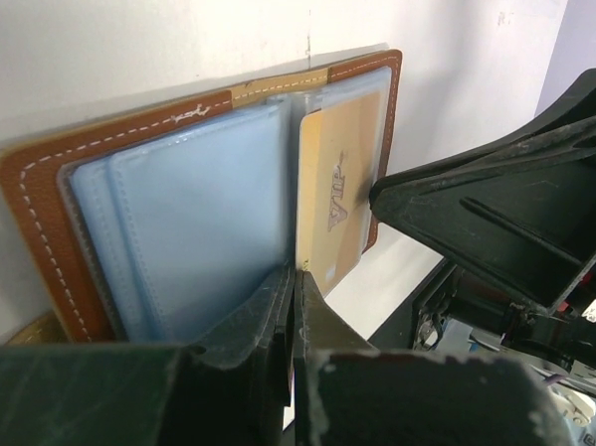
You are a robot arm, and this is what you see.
[request] Tell me how far into the scene the spot at [537, 89] sits, measured from the camera. Use mm.
[reply] Depth: 483 mm.
[request] closest to cam between the spot at [128, 16] and the spot at [594, 106]?
[reply] Closer: the spot at [128, 16]
[request] Distance, the gold credit card @ [337, 189] to the spot at [376, 57]? Use mm.
[reply] About 57 mm apart.
[request] Give an estimate of the distance between the spot at [537, 89] and the spot at [128, 16]. Use mm.
[reply] Straight line: 539 mm.
[request] Compared to the spot at [69, 247], how much farther from the lens is the spot at [376, 57]? Use mm.
[reply] Roughly 76 mm farther from the camera.
[request] How far back from the lens is the gold credit card @ [337, 189]? Use mm.
[reply] It's 151 mm away.
[request] What is the distance between the camera and the spot at [97, 26]? Use mm.
[reply] Somewhere near 82 mm.
[request] What's the distance to the spot at [417, 202] from the camera position? Use mm.
[reply] 156 mm, roughly.
